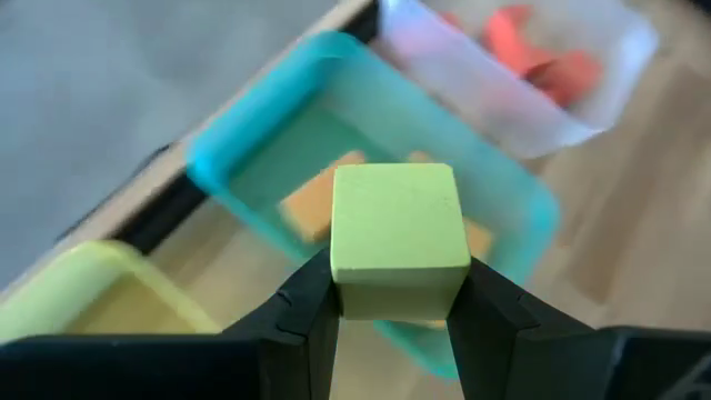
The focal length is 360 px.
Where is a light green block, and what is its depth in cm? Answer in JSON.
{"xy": [401, 257], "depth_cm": 8.4}
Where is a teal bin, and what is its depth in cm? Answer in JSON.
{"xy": [334, 105], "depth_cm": 27.6}
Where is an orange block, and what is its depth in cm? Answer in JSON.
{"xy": [307, 206], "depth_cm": 22.2}
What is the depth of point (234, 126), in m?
0.206
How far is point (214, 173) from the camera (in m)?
0.218
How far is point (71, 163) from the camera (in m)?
1.041
